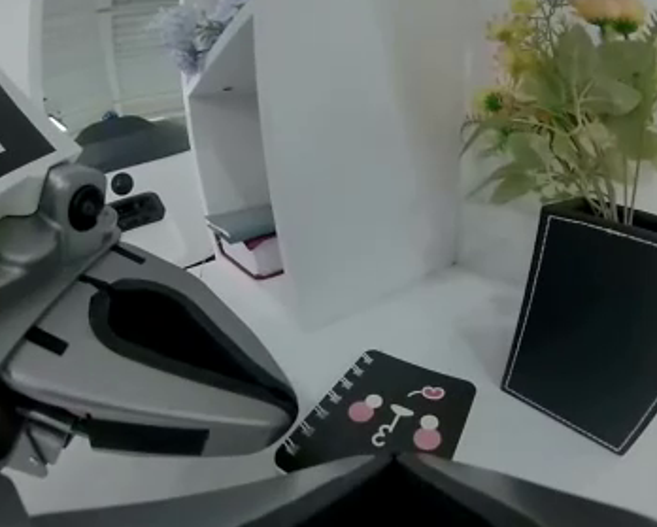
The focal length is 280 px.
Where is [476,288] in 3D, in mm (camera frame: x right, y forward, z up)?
(160, 281, -23)

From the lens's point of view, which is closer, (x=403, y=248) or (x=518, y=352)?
(x=518, y=352)

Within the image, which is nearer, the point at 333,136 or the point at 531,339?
the point at 531,339

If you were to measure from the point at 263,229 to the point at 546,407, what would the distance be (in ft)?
0.996

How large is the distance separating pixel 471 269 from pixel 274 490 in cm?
33.2

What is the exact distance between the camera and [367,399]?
0.162 metres

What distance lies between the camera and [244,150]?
0.434m

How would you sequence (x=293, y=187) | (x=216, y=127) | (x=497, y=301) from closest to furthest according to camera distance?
1. (x=293, y=187)
2. (x=497, y=301)
3. (x=216, y=127)

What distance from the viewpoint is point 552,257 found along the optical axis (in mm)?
107

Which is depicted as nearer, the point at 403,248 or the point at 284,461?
the point at 284,461

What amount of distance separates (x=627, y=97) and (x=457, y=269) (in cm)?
25.4

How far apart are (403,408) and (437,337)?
8.1cm

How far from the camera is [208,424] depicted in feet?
0.284

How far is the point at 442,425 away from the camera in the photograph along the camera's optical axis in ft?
0.440

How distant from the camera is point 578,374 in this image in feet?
0.332

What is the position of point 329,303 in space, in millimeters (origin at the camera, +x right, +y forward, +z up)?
(0, 249, -34)

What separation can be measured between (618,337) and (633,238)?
0.046 metres

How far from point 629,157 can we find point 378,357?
240 mm

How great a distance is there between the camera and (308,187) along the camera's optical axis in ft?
0.711

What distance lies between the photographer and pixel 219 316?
13.5 cm

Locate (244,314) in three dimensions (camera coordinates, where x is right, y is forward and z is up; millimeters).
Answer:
(-84, 282, -48)

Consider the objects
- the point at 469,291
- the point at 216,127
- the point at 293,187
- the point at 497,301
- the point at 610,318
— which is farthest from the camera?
the point at 216,127

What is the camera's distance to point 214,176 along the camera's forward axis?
0.422m
